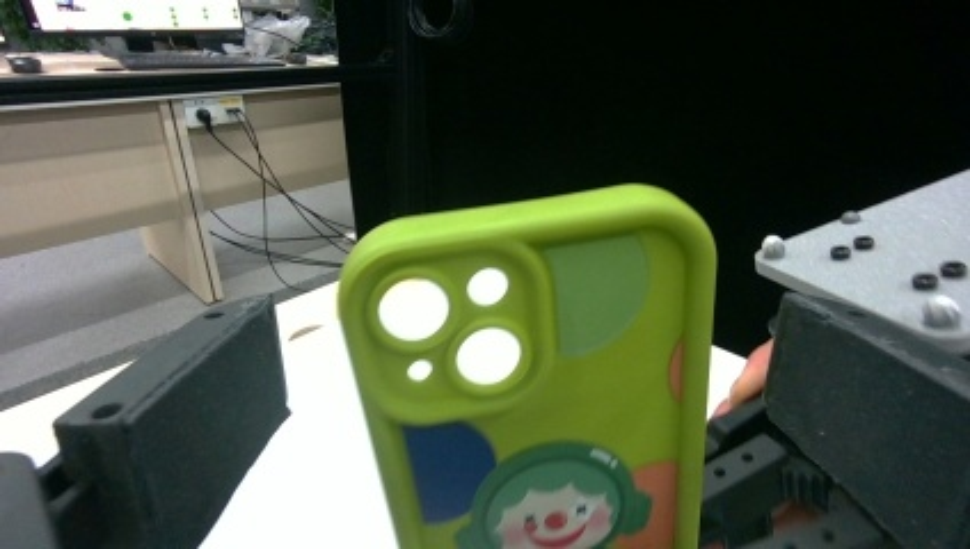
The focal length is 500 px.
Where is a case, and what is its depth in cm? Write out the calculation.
Pixel: (538, 378)
Endpoints: (353, 367), (708, 367)
Apparent size = 708 - 353 = 355 px
Actual size ≈ 7.0 cm
Depth = focal length * actual size / apparent size = 500 * 7.0 / 355 = 9.9 cm
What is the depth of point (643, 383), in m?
0.10
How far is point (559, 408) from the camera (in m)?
0.10
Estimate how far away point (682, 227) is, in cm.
8.8
